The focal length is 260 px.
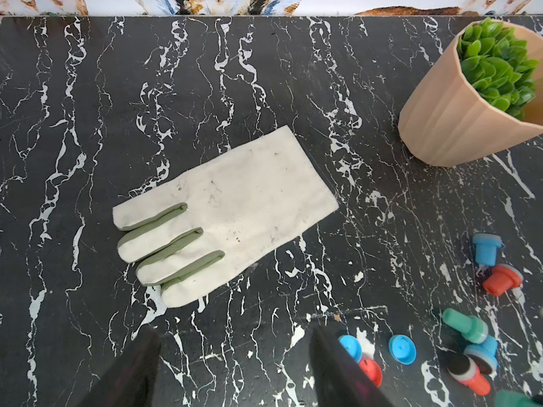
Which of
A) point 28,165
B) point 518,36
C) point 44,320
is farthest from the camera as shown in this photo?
point 518,36

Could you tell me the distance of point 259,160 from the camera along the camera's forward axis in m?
0.34

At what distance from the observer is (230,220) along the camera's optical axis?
0.31 metres

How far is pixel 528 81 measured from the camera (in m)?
0.32

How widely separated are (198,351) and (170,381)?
36 millimetres

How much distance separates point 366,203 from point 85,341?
361mm

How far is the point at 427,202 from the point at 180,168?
33.5cm

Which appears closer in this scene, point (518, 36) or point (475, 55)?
point (475, 55)

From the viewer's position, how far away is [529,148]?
1.484 ft

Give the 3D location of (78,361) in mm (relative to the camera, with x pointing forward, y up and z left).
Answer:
(247, -150, 196)

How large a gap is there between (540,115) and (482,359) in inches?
10.12

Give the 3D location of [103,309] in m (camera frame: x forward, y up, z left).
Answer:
(0.264, -0.107, 0.182)

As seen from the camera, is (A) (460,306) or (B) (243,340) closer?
(B) (243,340)

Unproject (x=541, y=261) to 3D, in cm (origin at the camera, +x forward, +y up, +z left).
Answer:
(39.3, -6.9, -34.4)

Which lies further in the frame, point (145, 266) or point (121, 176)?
point (121, 176)

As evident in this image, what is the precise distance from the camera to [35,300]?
0.25 meters

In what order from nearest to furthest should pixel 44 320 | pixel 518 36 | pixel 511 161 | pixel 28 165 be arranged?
pixel 44 320 < pixel 28 165 < pixel 518 36 < pixel 511 161

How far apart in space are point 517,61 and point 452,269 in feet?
0.74

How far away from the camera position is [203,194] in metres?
0.32

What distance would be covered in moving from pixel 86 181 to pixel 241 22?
34.0cm

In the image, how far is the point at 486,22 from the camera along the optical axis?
0.32 m

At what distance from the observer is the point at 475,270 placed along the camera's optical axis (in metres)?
0.37

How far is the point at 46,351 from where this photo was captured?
0.24 m
